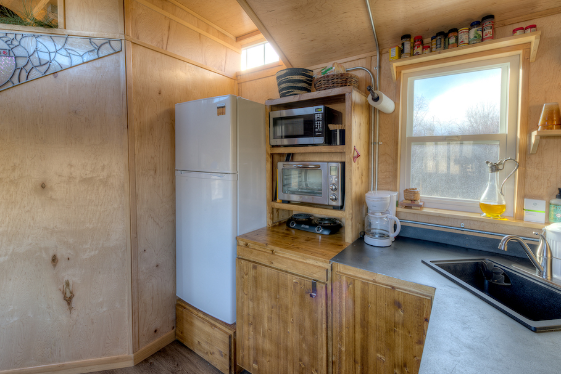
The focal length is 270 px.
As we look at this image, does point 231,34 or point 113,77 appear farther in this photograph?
point 231,34

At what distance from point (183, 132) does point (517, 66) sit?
222 cm

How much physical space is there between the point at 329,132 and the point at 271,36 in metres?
0.95

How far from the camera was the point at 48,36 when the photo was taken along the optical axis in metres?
1.85

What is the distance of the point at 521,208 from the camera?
1.55 meters

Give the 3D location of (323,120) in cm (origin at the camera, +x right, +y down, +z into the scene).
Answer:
(28, -43, 174)

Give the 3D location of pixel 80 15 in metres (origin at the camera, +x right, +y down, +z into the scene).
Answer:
(-1.35, -1.16, 1.90)

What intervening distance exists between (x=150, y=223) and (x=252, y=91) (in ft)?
5.01

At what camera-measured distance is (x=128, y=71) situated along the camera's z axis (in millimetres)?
1960

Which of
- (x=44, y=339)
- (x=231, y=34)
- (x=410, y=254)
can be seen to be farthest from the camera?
(x=231, y=34)

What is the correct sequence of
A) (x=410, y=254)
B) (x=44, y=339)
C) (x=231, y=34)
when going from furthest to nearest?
1. (x=231, y=34)
2. (x=44, y=339)
3. (x=410, y=254)

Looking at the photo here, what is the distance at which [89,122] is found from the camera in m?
1.93

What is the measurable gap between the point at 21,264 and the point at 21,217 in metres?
0.32

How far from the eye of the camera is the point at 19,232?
1.83 meters

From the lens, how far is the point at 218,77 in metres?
2.64

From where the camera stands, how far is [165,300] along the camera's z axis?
2207 millimetres

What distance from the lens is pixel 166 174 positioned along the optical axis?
7.27ft

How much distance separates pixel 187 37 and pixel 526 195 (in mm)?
2705

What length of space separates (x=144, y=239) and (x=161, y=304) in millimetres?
561

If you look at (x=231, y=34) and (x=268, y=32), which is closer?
(x=268, y=32)

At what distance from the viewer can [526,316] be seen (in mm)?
1167

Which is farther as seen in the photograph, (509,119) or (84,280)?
(84,280)

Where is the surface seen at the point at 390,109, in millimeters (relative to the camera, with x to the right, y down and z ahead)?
(762, -532, 1854)
